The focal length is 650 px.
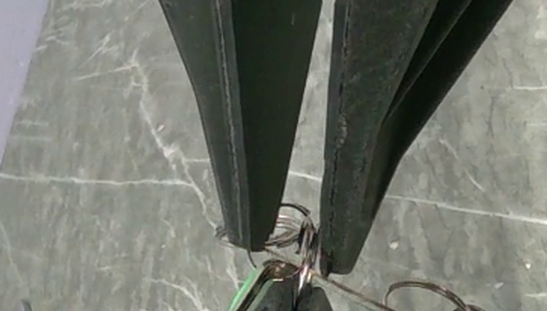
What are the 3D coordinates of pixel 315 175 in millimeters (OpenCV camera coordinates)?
(29, 14, 428)

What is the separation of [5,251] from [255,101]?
58.1 cm

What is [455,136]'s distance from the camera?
0.373m

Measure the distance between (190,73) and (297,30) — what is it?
3.0 centimetres

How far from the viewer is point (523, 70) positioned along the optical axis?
1.191 ft

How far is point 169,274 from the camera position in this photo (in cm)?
47.7

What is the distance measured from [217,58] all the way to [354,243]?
0.148 ft

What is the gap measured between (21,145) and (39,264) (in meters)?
0.168

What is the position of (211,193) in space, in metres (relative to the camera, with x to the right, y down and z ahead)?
(-0.044, 0.029, 0.485)

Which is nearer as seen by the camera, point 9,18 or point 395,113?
point 395,113

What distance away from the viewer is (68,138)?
0.657 metres

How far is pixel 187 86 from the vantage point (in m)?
0.565

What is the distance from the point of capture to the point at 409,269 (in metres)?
0.354

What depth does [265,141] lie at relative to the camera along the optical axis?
133mm

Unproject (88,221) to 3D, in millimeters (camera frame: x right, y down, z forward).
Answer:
(-158, 58, 573)

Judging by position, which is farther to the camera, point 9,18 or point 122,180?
point 9,18

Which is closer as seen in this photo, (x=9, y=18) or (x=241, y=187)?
(x=241, y=187)

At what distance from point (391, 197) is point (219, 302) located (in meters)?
0.139

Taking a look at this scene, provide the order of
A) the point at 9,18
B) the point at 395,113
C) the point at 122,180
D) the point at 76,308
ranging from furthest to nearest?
the point at 9,18
the point at 122,180
the point at 76,308
the point at 395,113

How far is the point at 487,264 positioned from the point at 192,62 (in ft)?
0.826

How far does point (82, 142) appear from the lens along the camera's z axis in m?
0.637

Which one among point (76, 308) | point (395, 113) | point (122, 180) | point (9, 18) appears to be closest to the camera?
point (395, 113)

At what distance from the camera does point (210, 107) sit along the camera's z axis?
123 millimetres
